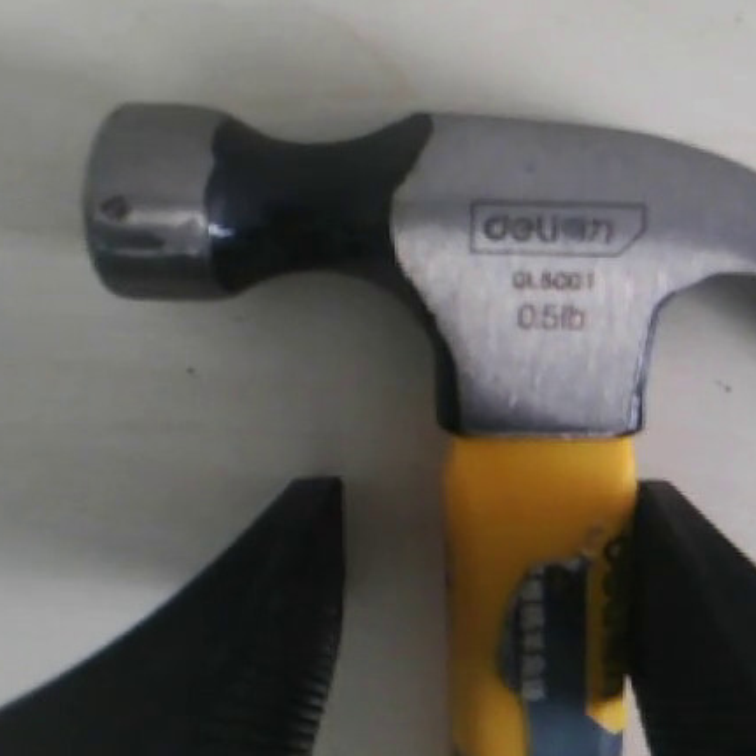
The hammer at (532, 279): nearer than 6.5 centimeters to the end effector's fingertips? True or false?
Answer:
true
